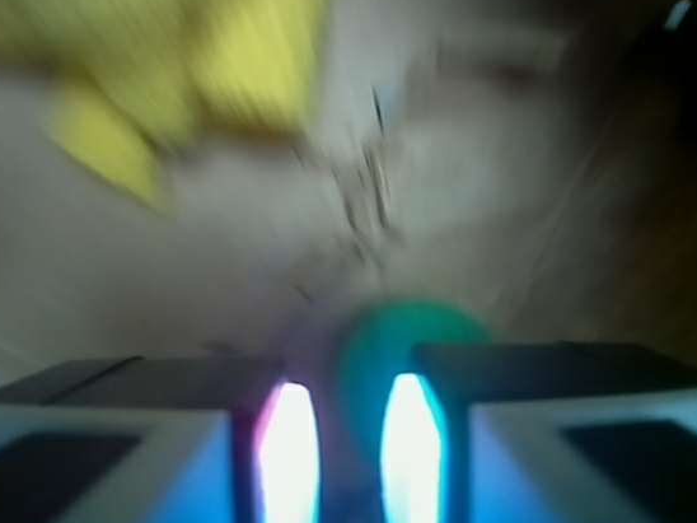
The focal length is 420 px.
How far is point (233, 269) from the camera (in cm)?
11.1
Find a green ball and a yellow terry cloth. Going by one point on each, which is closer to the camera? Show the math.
Green ball: pixel (373, 355), depth ≈ 11.7 cm
Yellow terry cloth: pixel (173, 27), depth ≈ 6.5 cm
Comparison: 6.5 < 11.7
Closer to the camera: yellow terry cloth
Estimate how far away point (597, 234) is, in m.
0.118
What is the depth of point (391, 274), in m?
0.115
